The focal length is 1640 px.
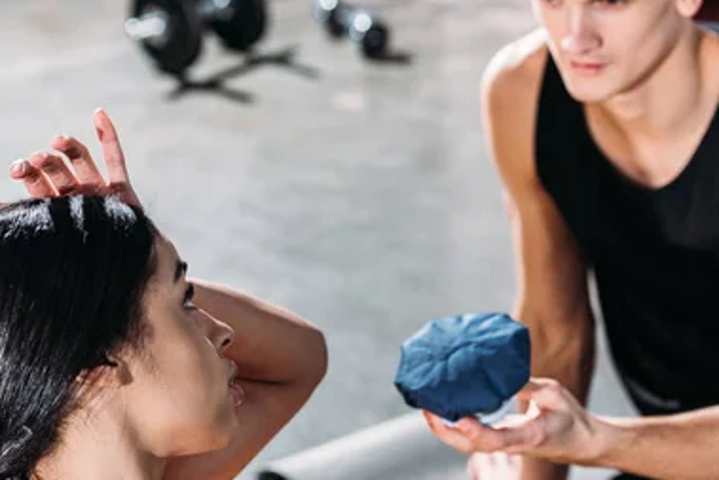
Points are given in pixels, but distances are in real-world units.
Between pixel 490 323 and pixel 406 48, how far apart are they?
10.3 feet

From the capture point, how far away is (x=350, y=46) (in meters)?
4.98

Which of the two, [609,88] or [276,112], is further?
[276,112]

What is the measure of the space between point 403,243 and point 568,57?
1573 mm

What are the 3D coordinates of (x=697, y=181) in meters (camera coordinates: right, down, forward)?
(0.45, -0.08, 2.16)

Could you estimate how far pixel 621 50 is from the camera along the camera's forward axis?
6.90ft

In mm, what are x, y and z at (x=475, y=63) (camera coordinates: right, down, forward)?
(336, -511, 4762)

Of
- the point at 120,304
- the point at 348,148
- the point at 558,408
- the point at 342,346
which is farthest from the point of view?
the point at 348,148

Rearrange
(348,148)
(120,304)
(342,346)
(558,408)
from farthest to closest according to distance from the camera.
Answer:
(348,148)
(342,346)
(558,408)
(120,304)

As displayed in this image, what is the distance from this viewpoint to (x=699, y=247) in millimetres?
2184

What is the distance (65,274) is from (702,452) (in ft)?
3.16

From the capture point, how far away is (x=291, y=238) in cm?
374

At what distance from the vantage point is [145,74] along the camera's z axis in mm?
4839

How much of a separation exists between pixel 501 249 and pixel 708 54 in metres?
1.45

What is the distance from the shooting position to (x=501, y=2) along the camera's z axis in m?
5.29

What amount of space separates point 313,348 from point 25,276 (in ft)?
2.04

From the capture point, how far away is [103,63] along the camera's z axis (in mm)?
4943

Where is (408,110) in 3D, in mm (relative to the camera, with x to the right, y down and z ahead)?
(134, -349, 4445)

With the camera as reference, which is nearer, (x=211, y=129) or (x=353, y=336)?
(x=353, y=336)

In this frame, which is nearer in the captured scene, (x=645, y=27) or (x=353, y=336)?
(x=645, y=27)

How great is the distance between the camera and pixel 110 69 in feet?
16.0

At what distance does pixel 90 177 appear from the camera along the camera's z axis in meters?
1.57

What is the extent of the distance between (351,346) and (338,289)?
0.27m
